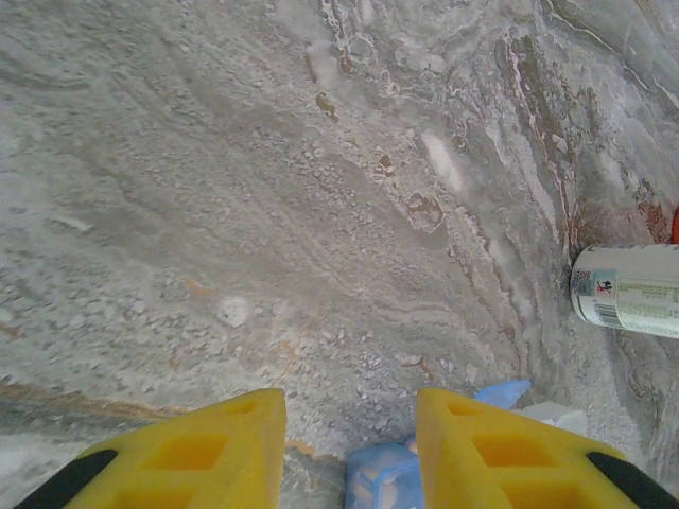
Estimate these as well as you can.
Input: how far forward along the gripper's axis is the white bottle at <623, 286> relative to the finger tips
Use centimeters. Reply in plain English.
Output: The forward offset of the white bottle at <623, 286> from the gripper's fingertips along the tool axis is 12.7 centimeters.
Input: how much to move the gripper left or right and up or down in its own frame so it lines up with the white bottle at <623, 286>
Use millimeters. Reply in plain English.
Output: In the gripper's own frame, pointing the fingers straight at the white bottle at <623, 286> calls for a shift of 148 millimeters right and 40 millimeters down.
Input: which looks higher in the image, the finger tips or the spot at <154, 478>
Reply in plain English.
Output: In the image, the finger tips appear higher than the spot at <154, 478>.
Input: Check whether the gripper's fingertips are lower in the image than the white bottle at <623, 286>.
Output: Yes.
